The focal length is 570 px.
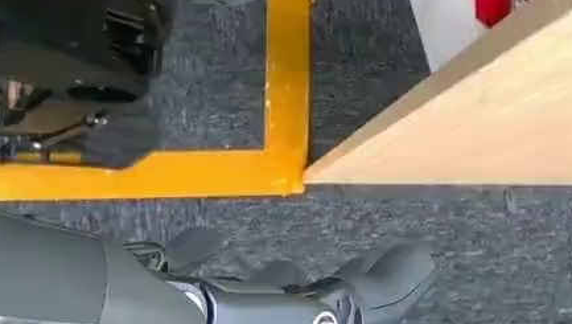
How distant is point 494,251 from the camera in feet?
2.67

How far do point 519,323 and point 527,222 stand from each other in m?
0.14

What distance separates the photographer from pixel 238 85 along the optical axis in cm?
78.9

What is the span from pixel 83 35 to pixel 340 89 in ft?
1.78

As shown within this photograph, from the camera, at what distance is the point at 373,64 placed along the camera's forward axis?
81.9 centimetres

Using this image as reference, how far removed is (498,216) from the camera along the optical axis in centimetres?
82.0

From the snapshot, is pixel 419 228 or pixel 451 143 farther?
pixel 419 228

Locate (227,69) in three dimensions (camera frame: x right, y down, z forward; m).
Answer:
(-0.081, -0.129, 0.789)

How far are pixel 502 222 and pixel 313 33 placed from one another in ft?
1.25

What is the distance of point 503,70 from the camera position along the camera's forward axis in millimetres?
265

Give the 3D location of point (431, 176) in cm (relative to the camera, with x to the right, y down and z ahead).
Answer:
(18.6, 1.8, 73.6)

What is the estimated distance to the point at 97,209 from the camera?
745mm

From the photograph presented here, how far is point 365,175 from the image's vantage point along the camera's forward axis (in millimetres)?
702

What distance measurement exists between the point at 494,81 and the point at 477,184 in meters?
0.57

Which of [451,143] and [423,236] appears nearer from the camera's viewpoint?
[451,143]

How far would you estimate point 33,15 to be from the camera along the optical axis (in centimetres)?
25.8

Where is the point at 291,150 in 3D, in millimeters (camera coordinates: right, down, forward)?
(7, -17, 787)

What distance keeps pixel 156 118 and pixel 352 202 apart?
11.36 inches

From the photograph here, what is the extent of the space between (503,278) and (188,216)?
1.460ft

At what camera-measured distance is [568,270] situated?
828 mm
